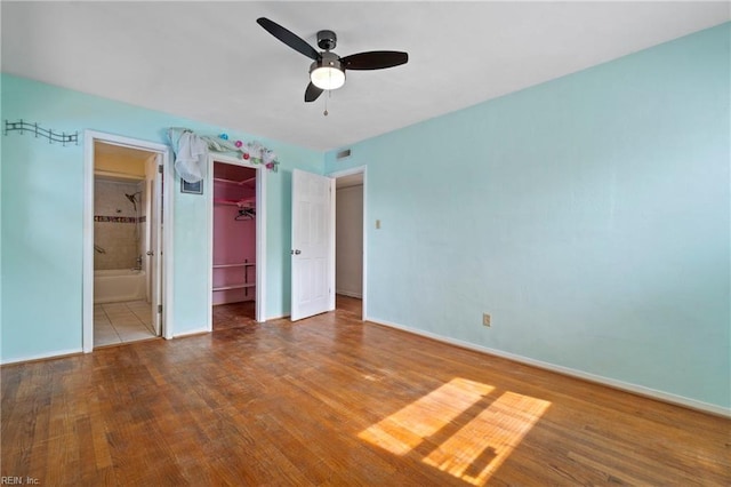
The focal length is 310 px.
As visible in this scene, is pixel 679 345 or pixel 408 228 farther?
pixel 408 228

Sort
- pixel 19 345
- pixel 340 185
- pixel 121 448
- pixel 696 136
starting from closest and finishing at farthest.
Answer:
pixel 121 448, pixel 696 136, pixel 19 345, pixel 340 185

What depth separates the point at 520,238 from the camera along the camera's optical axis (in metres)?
2.94

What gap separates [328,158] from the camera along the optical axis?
499cm

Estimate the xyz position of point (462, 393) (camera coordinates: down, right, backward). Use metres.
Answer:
(1.14, 0.73, -2.34)

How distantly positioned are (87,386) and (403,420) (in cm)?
242

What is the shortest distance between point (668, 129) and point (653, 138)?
9 cm

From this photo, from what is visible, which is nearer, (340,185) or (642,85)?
(642,85)

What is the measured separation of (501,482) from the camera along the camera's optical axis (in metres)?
1.47

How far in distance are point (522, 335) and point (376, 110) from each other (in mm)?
2745

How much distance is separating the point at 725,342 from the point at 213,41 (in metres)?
4.07

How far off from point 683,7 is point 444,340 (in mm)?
3183

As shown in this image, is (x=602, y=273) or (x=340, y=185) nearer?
(x=602, y=273)

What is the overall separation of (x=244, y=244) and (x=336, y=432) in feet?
15.7

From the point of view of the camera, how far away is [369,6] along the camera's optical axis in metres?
1.87

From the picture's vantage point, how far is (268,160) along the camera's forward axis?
14.0 ft

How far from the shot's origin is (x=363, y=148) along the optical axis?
4449mm

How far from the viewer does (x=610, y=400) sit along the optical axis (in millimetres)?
2234

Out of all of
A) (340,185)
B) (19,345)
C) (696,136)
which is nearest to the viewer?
(696,136)

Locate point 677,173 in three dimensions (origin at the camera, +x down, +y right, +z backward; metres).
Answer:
(-0.50, 2.21, -2.18)

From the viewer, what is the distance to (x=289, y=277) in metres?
4.62

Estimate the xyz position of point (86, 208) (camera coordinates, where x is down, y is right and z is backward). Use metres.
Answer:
(-0.34, -2.75, -3.03)

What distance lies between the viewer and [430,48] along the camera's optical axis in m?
2.28
